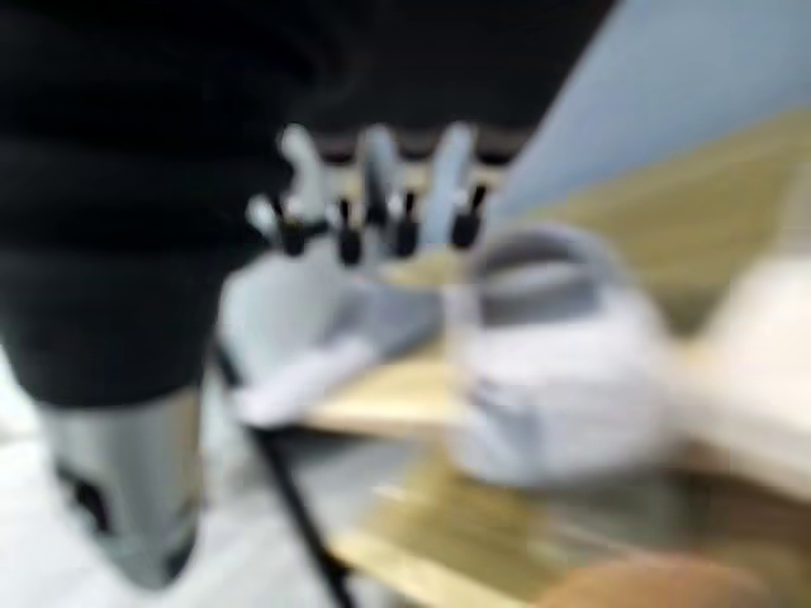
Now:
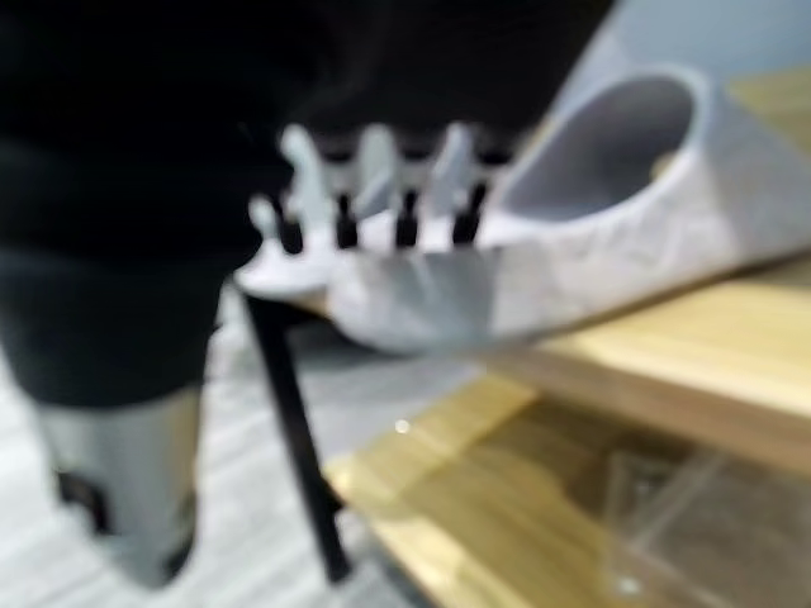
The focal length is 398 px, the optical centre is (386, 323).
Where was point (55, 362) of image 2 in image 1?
on the gripper
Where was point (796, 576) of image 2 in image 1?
[668, 510]
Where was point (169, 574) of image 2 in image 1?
on the gripper
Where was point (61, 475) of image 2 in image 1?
on the gripper
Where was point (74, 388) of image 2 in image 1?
on the gripper
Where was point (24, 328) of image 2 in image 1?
on the gripper
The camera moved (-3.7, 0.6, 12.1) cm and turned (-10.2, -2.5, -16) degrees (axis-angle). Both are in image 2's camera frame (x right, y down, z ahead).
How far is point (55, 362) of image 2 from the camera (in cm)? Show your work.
Same point in image 1: it moves with the camera, so can't triangulate
Depth by eye ≈ 6.3 cm
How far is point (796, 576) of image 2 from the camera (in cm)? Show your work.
Same point in image 1: (668, 510)
Lens distortion: too large to triangulate
Depth by eye ≈ 22.7 cm
